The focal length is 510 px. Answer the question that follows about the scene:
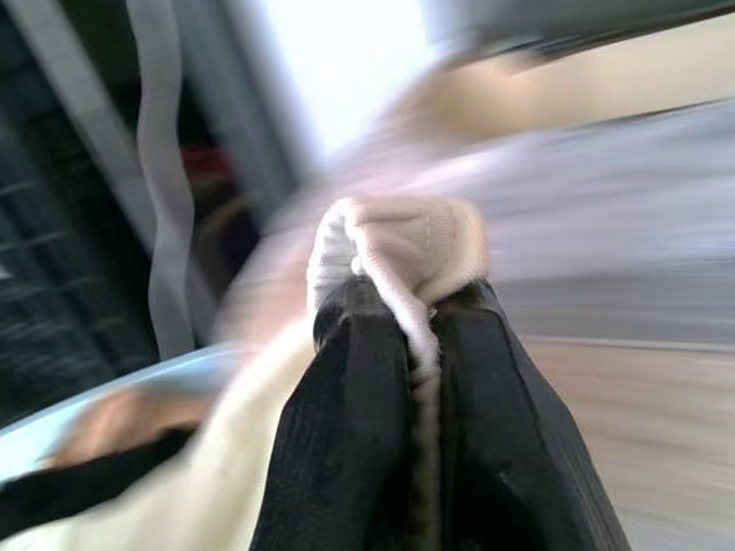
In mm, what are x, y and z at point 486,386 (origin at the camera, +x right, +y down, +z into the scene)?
(15, 14, 63)

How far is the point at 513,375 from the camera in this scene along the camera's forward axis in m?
0.064

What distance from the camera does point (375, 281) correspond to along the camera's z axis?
78 millimetres

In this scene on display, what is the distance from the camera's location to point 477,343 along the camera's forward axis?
0.068 metres

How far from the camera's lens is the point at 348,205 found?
89mm

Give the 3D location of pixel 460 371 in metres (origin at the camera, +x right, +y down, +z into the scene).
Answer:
(0.012, 0.012, 0.065)

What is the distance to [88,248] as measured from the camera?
1022 mm

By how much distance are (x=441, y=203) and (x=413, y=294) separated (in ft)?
0.077

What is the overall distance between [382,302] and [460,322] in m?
0.012

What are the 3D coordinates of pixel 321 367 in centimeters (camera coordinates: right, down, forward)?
(-0.6, 1.2, 6.6)

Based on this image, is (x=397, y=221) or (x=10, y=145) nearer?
(x=397, y=221)

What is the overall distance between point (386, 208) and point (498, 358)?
0.115 ft

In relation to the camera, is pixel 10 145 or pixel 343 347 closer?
pixel 343 347

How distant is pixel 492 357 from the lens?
6.6 cm

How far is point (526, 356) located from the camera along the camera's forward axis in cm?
6.9

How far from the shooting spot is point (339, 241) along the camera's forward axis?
0.091 m

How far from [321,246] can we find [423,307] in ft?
0.091

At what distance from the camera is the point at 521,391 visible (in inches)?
2.48

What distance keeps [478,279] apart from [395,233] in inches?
0.64

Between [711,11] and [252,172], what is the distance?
0.664m
